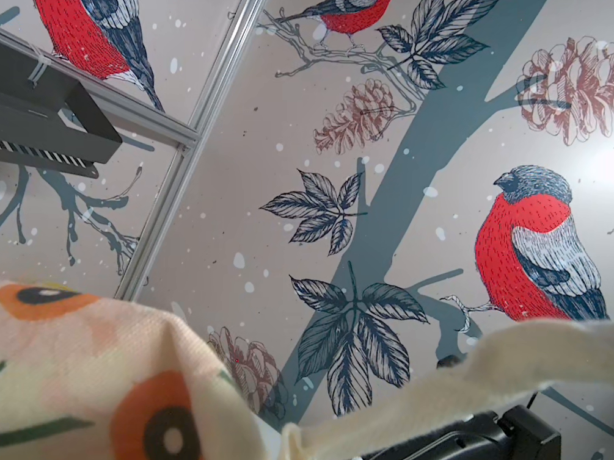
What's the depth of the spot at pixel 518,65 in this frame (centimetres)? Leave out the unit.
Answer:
80.8
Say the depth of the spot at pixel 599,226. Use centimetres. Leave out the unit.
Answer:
78.4
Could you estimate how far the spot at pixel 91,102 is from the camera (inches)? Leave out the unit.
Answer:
21.4
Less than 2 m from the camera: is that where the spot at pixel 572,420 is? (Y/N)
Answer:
Y.
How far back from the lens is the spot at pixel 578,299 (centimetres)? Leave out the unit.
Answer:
79.3
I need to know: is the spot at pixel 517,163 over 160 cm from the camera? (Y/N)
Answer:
N.
